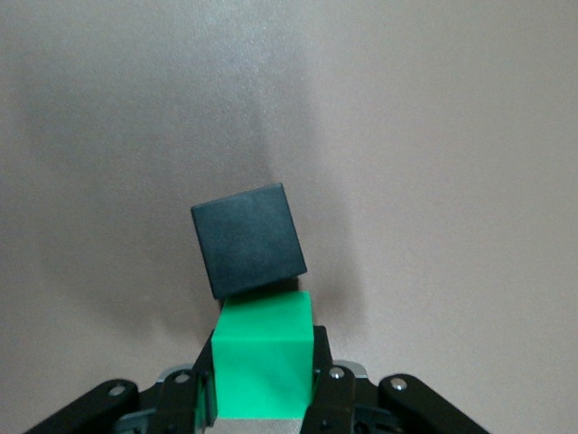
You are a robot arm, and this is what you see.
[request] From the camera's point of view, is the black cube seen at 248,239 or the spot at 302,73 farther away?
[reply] It's the spot at 302,73.
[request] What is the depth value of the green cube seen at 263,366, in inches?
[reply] Depth: 4.8 in.
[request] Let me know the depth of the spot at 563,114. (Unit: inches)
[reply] 6.9 in from the camera.
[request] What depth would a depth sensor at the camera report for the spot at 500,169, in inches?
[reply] Looks like 6.7 in.
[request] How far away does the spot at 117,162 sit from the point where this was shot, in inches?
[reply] Estimated at 6.1 in.
